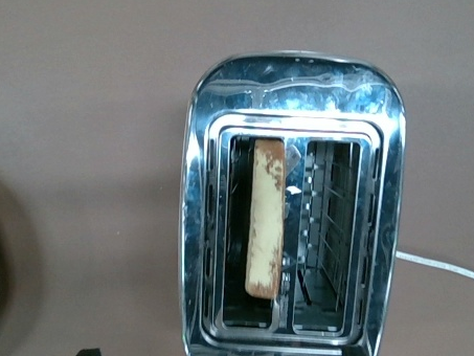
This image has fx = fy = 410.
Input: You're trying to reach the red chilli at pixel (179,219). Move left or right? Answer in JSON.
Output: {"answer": null}
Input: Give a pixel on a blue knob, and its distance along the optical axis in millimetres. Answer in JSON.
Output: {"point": null, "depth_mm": null}
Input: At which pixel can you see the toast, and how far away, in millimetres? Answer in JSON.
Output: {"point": [267, 217], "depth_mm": 259}
